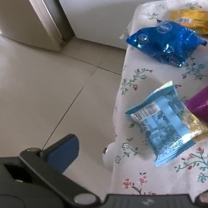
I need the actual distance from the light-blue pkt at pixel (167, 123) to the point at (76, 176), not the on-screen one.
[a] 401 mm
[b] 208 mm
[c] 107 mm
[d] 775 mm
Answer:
a
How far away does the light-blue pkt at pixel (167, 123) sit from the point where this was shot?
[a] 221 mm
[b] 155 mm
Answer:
a
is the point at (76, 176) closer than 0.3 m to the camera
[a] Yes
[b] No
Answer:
b
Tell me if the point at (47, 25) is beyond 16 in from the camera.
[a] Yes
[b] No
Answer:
a
